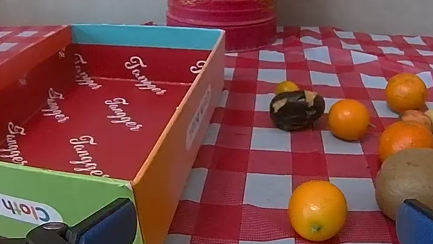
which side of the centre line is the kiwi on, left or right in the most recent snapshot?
Right.

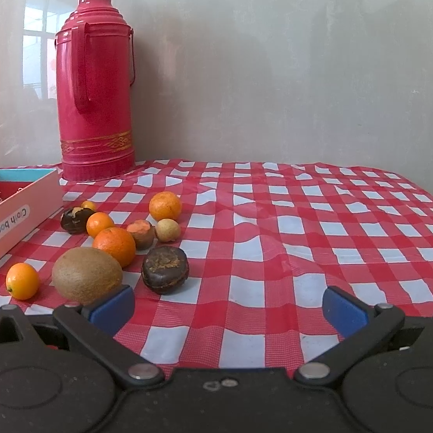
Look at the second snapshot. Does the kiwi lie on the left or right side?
Left.

